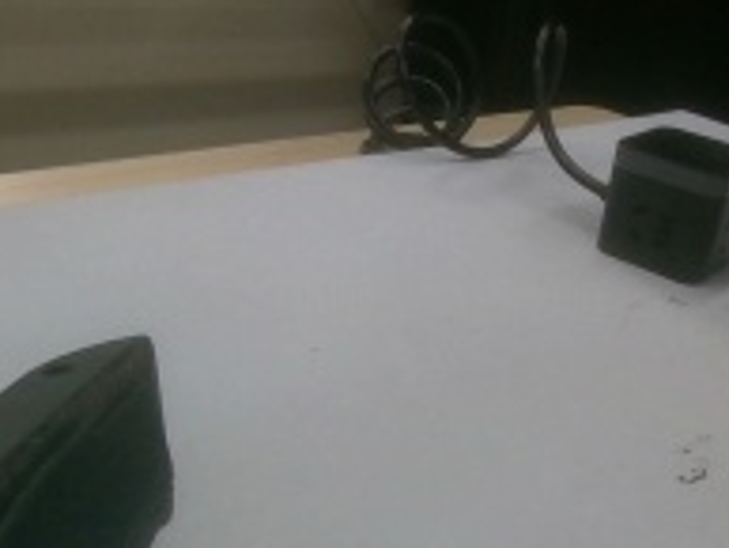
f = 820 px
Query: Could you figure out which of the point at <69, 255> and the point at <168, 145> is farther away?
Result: the point at <168, 145>
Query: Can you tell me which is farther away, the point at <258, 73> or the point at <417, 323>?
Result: the point at <258, 73>
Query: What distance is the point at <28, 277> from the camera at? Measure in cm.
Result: about 34.9cm
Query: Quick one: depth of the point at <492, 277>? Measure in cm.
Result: about 37.7cm
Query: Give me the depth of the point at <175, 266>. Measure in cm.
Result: about 36.8cm
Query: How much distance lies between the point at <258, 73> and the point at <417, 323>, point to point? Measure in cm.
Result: about 152.4cm
